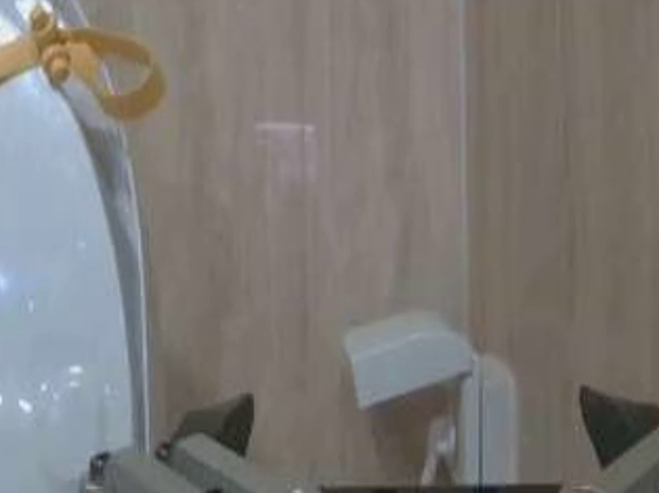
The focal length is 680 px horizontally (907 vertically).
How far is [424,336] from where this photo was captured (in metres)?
0.599

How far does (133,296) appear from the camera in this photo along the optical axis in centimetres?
39.9

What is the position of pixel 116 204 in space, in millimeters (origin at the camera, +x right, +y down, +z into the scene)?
(-126, -19, 417)

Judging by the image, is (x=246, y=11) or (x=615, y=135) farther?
(x=246, y=11)

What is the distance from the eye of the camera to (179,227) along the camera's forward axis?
2.346ft

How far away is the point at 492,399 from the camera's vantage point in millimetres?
604

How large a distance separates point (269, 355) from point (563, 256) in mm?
322

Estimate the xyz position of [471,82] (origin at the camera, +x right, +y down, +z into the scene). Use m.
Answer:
(0.158, -0.136, 0.736)

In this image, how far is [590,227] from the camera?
48.2 centimetres

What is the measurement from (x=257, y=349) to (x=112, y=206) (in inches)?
12.77

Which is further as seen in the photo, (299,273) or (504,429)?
(299,273)

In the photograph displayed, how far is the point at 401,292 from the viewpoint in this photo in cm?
72.6

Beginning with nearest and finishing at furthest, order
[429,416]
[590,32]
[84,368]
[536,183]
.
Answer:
[84,368], [590,32], [536,183], [429,416]

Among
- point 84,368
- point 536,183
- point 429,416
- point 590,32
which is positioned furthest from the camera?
point 429,416

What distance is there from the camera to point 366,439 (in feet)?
2.385

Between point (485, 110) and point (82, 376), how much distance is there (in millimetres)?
483

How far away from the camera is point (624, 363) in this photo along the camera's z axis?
0.437 metres

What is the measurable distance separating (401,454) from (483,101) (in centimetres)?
29.8

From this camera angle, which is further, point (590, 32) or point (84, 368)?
point (590, 32)

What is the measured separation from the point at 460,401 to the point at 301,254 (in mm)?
204

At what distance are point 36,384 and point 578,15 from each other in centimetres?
41.1

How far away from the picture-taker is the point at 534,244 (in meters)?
0.591

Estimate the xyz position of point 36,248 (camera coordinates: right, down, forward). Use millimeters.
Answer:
(-167, 0, 407)
